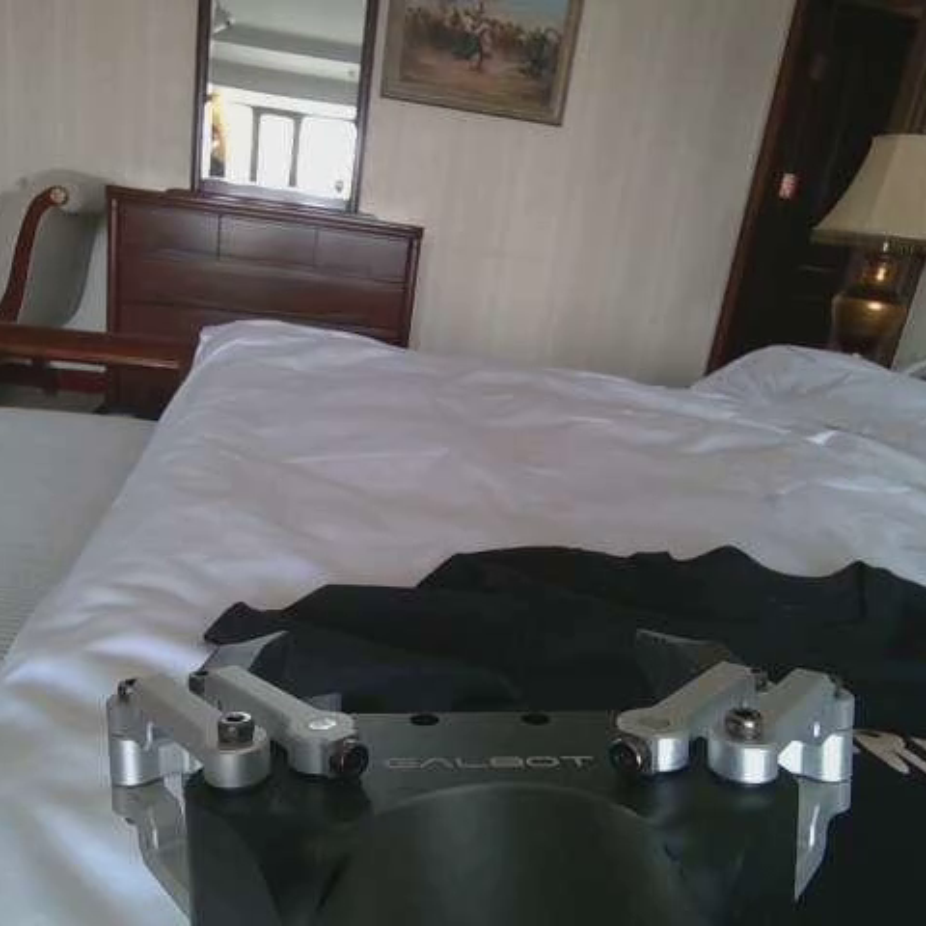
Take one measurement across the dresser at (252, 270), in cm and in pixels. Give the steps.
True span ≈ 113.2 cm
Edge pixels: (109, 259), (413, 283)
Apparent span = √((413 - 109)² + (283 - 259)²) = 305 px
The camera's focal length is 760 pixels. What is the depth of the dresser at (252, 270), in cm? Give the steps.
Distance = focal length × true span / apparent span = 760 × 113.2 / 305 = 282.1 cm
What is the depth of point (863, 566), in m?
0.605
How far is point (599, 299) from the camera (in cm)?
359.0
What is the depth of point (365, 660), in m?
0.379
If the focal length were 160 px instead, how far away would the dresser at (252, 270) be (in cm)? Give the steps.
Distance = focal length × true span / apparent span = 160 × 113.2 / 305 = 59.4 cm
